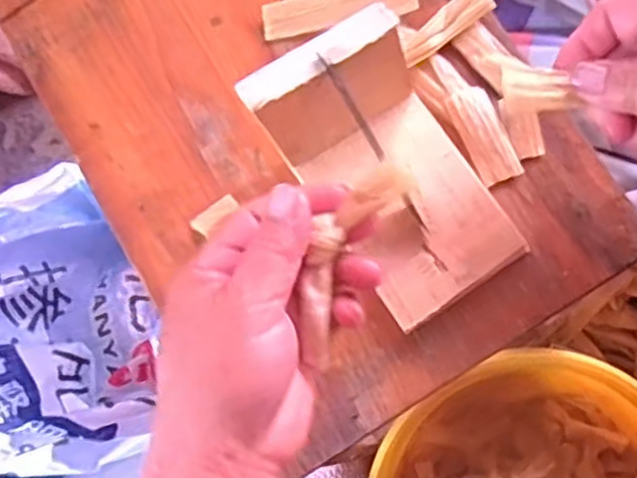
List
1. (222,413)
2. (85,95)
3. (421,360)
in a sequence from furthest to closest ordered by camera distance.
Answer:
(85,95) > (421,360) > (222,413)

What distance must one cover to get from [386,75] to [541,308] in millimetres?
139

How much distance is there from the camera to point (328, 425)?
35.7 centimetres

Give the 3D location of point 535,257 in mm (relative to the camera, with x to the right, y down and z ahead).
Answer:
(112, 10, 357)

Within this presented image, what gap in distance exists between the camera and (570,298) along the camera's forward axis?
349 millimetres

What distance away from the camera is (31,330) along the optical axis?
2.093 feet

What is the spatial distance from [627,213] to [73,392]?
434 millimetres

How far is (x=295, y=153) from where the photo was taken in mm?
368

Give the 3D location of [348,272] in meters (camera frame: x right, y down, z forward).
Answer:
(0.014, 0.015, 0.314)

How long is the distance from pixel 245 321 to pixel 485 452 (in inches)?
15.40

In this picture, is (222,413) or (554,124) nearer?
(222,413)

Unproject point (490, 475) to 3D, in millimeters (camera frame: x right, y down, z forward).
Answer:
(144, 198, 575)

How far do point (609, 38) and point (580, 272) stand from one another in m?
0.115

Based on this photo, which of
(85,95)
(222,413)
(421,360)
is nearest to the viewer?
(222,413)

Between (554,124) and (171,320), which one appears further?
(554,124)

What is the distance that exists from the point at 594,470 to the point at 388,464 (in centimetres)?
17.1

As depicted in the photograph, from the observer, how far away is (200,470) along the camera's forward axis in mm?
270

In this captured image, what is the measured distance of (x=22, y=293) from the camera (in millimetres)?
633

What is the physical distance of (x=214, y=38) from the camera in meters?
0.429

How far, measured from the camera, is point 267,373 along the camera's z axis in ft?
0.927

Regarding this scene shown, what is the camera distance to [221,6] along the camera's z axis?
43.3cm

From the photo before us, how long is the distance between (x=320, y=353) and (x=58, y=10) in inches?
10.59
